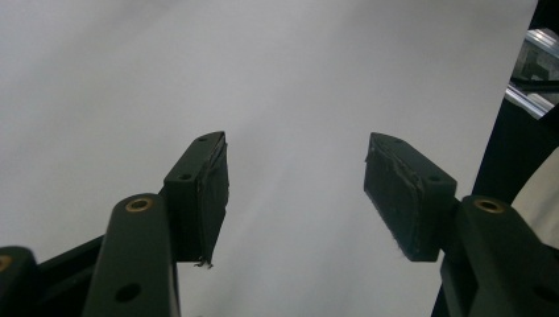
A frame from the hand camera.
<question>If you stretched a string from pixel (x=70, y=33) straight to pixel (x=193, y=178), how long would it be? Tell me briefly.</question>
<answer>About 197 millimetres.</answer>
<question>is pixel (x=95, y=94) nearer to camera compared to pixel (x=124, y=205)</question>
<answer>nope</answer>
<question>distance from pixel (x=95, y=94) to pixel (x=169, y=201)? Tell me briefly.</question>
<answer>Approximately 153 millimetres.</answer>
